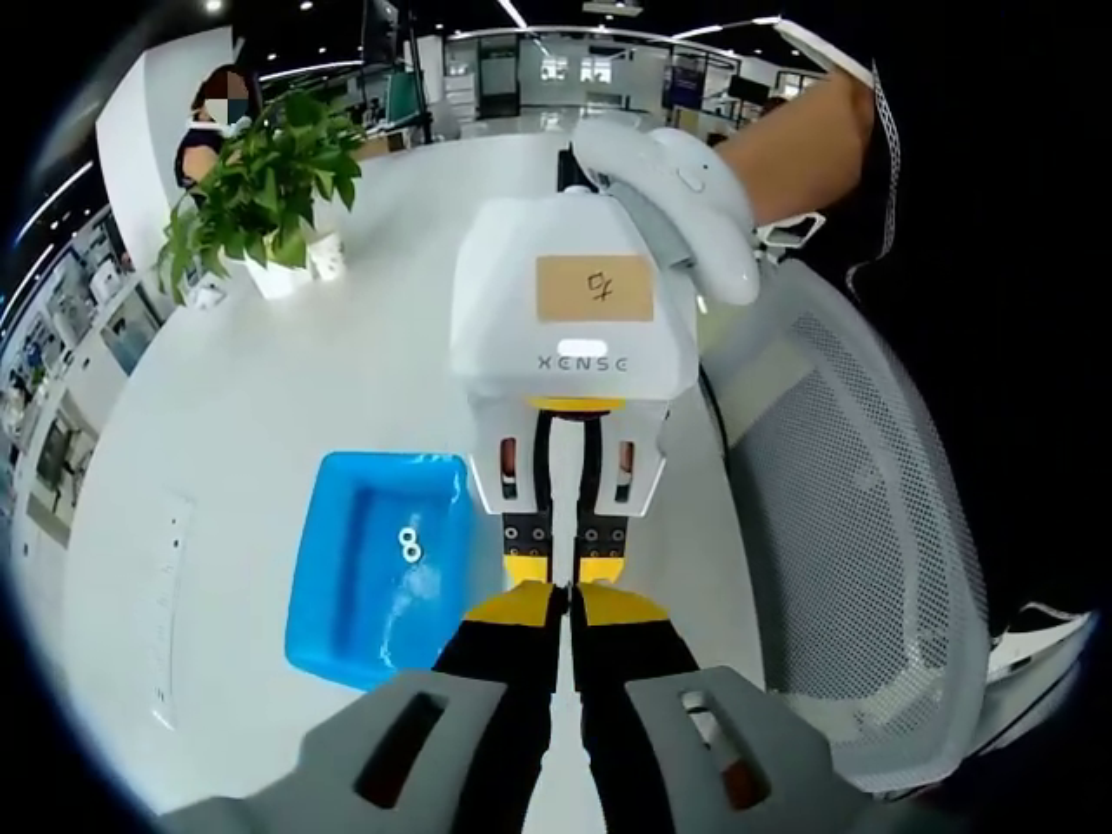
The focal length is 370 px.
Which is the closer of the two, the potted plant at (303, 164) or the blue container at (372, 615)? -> The blue container
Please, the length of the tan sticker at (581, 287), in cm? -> Approximately 2.5 cm
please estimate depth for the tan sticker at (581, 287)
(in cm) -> Approximately 7.6 cm
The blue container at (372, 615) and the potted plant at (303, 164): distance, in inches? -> Approximately 21.8 in
